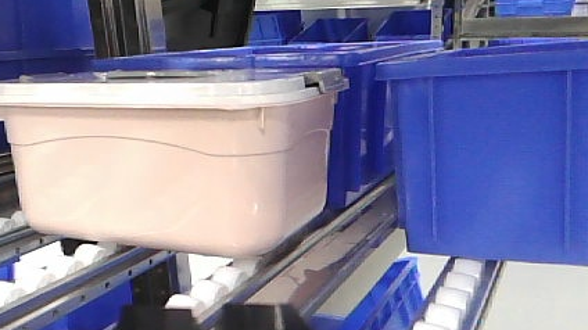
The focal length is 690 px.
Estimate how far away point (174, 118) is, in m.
0.57
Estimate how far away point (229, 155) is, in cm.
56.0
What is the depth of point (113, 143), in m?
0.60
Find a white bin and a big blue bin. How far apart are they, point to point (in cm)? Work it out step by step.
White bin: at (169, 167), depth ≈ 58.2 cm
Big blue bin: at (533, 153), depth ≈ 54.2 cm
Offset in the image plane ≈ 28.6 cm
Depth offset = 58.2 − 54.2 = 4.0 cm
Total distance = √(offset in the image plane² + depth offset²) = √(28.6² + 4.0²) = 28.9 cm
